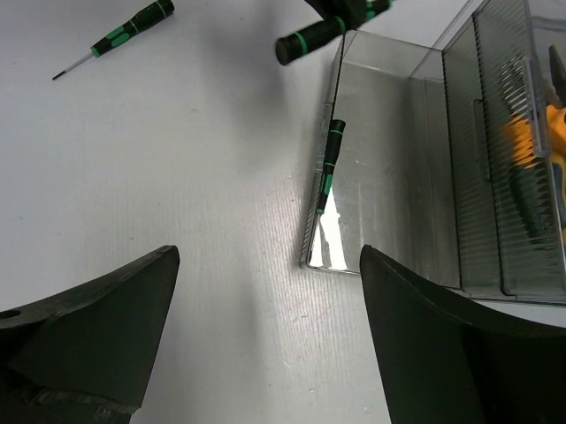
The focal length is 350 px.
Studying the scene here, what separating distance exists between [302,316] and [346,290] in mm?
51

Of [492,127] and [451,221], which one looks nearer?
[492,127]

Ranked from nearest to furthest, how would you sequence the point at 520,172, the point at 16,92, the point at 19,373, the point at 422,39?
the point at 19,373
the point at 520,172
the point at 16,92
the point at 422,39

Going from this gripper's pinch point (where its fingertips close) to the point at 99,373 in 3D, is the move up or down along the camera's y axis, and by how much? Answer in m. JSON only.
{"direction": "down", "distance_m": 0.023}

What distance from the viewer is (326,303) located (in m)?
0.335

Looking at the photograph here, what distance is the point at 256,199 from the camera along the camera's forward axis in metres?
0.348

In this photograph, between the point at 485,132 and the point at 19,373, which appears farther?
the point at 485,132

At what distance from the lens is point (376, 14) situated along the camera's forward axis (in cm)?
24.5

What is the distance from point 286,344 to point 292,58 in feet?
0.797

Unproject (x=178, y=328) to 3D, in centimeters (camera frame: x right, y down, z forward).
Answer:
(-9.6, 10.1, 31.5)

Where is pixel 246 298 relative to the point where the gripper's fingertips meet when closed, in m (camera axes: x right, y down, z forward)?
(-0.029, 0.060, 0.178)

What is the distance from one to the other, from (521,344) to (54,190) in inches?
14.87

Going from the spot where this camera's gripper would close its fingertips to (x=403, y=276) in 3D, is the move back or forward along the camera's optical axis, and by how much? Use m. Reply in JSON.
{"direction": "back", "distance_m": 0.043}

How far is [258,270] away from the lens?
33.4 cm

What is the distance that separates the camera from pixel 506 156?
0.815 ft

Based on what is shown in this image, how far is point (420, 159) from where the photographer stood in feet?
1.236

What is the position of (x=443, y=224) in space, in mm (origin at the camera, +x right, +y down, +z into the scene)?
(168, 8, 362)

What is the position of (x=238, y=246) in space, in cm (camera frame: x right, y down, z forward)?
(-4.4, 2.9, 33.6)

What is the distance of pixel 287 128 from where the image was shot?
0.367 m

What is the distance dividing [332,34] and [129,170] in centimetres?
22.7

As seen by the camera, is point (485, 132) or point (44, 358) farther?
point (485, 132)

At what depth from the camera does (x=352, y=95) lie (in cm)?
38.4

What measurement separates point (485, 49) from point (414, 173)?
0.132 metres

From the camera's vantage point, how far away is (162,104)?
1.170ft

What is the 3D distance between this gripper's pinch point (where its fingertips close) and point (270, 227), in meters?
0.195

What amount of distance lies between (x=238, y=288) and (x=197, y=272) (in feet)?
0.135

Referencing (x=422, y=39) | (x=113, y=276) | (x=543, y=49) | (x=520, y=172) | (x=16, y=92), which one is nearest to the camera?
(x=113, y=276)
